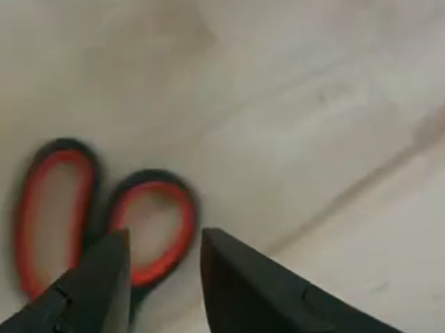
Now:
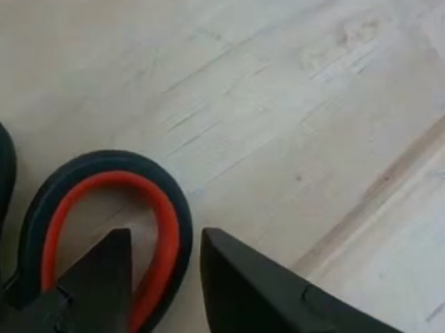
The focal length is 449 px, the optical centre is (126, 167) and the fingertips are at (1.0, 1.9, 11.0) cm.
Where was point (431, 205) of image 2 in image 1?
[382, 215]
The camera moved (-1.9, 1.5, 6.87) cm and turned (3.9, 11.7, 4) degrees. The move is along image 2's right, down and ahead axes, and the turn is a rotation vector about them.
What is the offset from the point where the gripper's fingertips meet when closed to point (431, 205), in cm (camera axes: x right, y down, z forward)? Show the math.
In image 1: (382, 215)
Lens distortion: small
With the camera's turn undone = (382, 215) rotated by (-3.9, -11.7, -4) degrees = (277, 227)
Disparity in x = 277 - 431 = -154 px
Pixels from centre = 277 - 126 = 151 px
Depth = (focal length × move right - pixels from centre × move ahead) / disparity = (449 × (-1.9) - 151 × 6.87) / (-154) = (-853.1 - 1037.37) / (-154) = -1890.47 / (-154) = 12.3 cm
Right of the camera ≈ 8.5 cm
Down from the camera ≈ 1.0 cm
Offset = (right, down, depth) - fingertips = (8.5, 1.0, 12.3) - (1.0, 1.9, 11.0) = (7.5, -0.9, 1.3) cm
Would the fingertips close on that exact spot? no
